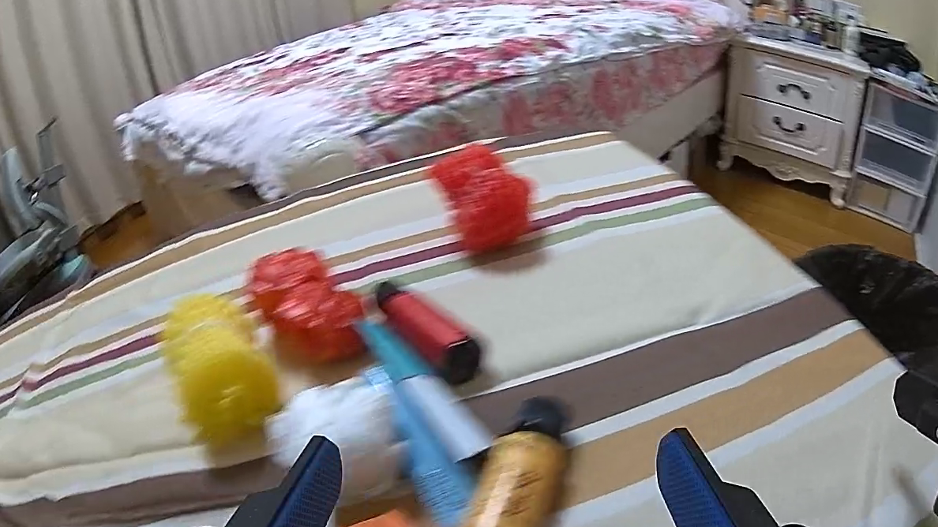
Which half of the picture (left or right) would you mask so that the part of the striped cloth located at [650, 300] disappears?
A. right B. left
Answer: A.
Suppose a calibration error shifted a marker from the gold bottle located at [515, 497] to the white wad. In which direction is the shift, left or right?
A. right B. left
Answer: B.
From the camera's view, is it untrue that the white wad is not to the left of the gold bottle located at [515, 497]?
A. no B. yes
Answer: B.
